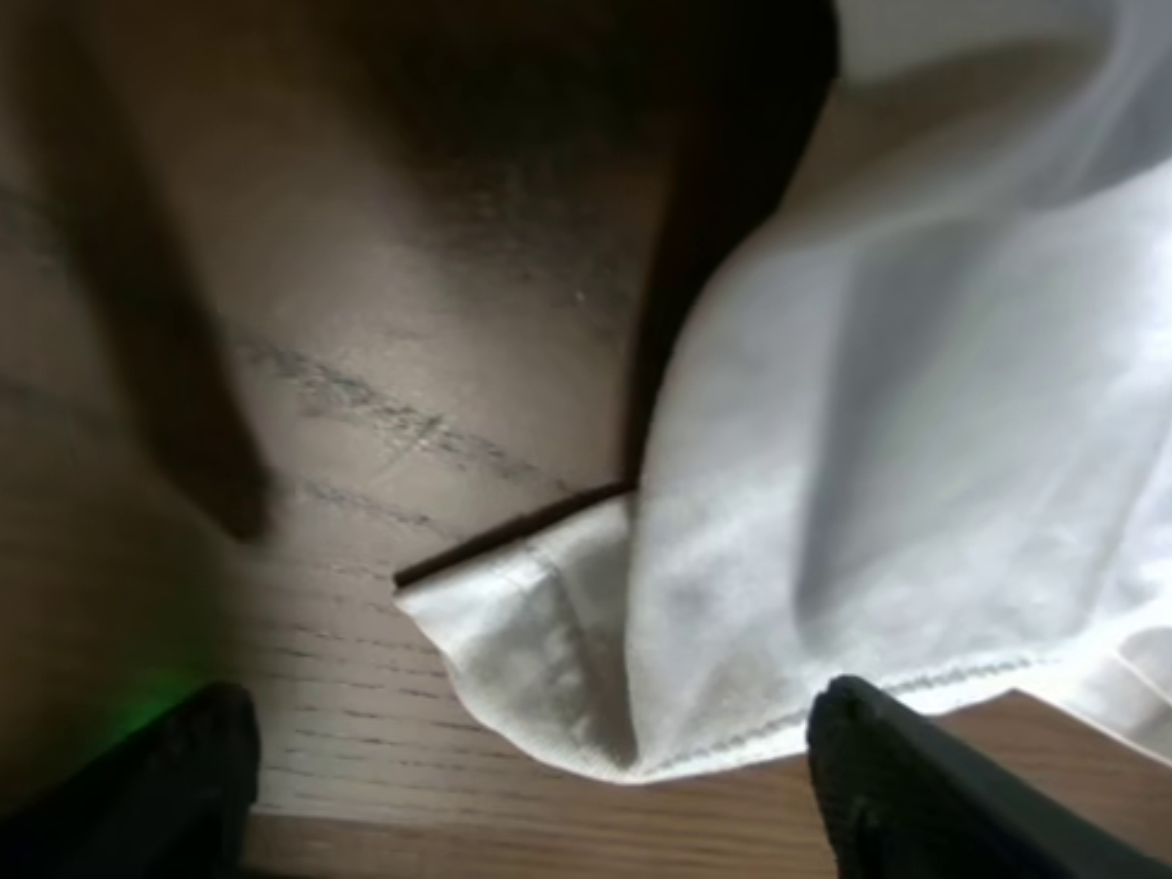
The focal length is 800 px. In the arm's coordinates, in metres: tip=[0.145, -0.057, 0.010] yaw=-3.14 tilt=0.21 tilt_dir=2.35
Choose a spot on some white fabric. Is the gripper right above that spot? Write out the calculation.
White fabric: at (973, 501)
Spot straight below the gripper: (506, 590)
Gap right in the picture ≈ 0.062 m
Gap up in the picture ≈ 0.016 m
Picture right, in the arm's axes = (cos(yaw), sin(yaw)) = (cos(-3.14), sin(-3.14)) = (-1.000, -0.002)
Picture up, in the arm's axes = (-sin(yaw), cos(yaw)) = (0.002, -1.000)
Move = gap right · picture right + gap up · picture up = 0.062 · (-1.000, -0.002) + 0.016 · (0.002, -1.000) = (-0.062, -0.016) m
New position = tip + move = (0.145, -0.057) + (-0.062, -0.016) = (0.083, -0.073) m
Distance to move = √((-0.062)² + (-0.016)²) = 0.064 m
Lined up (within 0.02 m)? 0.064 ≥ 0.02, so no
